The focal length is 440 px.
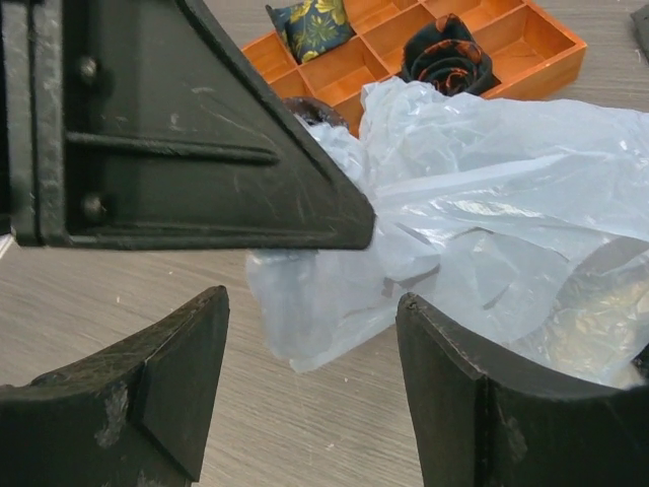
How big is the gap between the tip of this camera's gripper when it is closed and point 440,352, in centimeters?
6.0

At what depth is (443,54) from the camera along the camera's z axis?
0.47 meters

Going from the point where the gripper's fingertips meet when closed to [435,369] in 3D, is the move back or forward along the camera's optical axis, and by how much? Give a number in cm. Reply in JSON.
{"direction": "back", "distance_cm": 4.8}

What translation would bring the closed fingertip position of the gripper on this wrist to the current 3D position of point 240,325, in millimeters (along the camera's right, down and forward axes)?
(-81, 64, 299)

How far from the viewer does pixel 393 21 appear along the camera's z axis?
0.53 metres

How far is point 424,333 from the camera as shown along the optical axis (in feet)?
0.36

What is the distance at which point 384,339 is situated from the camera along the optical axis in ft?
1.33

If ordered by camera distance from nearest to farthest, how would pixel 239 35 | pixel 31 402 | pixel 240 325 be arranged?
pixel 31 402 → pixel 240 325 → pixel 239 35

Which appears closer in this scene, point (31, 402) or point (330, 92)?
point (31, 402)

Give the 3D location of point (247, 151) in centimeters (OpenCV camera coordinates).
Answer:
(-1.9, -2.3, 11.1)

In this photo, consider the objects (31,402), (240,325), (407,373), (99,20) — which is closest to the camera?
(31,402)

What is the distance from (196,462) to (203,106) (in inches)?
3.63

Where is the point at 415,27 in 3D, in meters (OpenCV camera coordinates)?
(0.112, -0.267, 0.545)

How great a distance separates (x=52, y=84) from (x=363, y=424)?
355 millimetres

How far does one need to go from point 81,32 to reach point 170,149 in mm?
30

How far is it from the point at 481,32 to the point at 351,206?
461mm

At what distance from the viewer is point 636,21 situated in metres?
0.48

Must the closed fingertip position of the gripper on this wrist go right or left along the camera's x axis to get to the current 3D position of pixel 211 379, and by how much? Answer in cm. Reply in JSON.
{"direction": "left", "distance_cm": 2.9}

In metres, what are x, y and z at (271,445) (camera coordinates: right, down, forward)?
(-0.047, 0.180, 0.387)

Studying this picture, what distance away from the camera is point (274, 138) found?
4.50 inches

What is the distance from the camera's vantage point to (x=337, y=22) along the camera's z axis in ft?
1.68

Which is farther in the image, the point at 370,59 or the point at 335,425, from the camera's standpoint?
the point at 370,59

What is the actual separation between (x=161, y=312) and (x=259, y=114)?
1.366 ft

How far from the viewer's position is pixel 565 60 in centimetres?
44.2

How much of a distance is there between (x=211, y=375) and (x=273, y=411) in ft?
0.96

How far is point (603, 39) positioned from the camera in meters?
0.49

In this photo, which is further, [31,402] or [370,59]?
[370,59]
